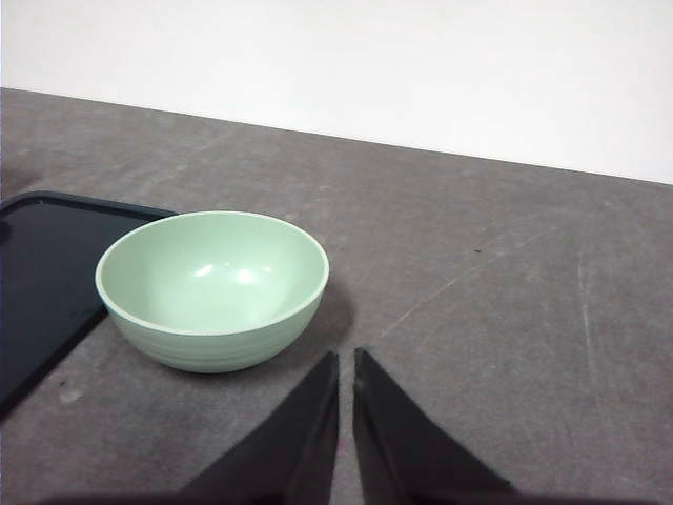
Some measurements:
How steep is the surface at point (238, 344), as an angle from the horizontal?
~78 degrees.
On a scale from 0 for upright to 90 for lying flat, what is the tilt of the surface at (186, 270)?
~23 degrees.
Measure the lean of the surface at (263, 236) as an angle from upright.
~23 degrees.
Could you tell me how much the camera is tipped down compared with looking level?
~31 degrees.
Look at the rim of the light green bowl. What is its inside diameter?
~13.2 cm.
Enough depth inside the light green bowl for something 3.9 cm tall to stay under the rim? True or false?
True.
